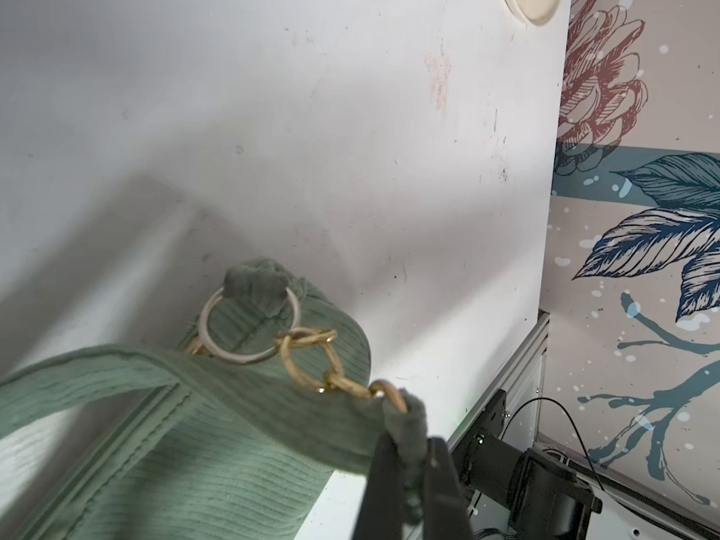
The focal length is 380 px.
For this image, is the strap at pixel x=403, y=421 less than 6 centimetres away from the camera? Nope
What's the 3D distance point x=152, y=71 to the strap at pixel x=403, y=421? Roughly 15.5 centimetres
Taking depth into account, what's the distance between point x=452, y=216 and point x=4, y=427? Roughly 30.7 centimetres
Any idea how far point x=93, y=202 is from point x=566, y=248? Roughly 68.3 centimetres
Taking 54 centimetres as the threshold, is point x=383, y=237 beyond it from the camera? Nope
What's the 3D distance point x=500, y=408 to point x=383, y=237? Roughly 40.0 centimetres
